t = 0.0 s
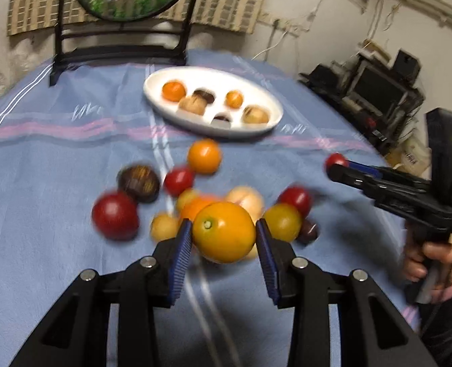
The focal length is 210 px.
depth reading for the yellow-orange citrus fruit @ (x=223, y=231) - 10.6cm
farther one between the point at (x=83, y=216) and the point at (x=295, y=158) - The point at (x=295, y=158)
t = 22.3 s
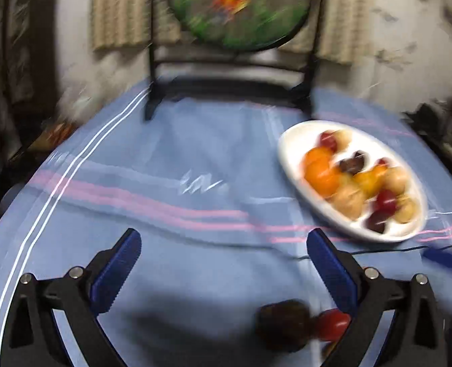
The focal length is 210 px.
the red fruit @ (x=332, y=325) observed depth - 11.7cm
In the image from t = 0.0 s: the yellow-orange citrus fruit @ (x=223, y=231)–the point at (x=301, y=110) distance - 45.3cm
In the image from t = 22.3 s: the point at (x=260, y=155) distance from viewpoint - 29.6cm
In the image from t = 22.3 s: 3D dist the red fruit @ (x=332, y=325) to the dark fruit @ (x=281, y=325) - 4.3cm
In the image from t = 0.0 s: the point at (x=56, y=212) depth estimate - 14.7cm
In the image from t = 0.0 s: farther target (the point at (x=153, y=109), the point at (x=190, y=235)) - The point at (x=153, y=109)
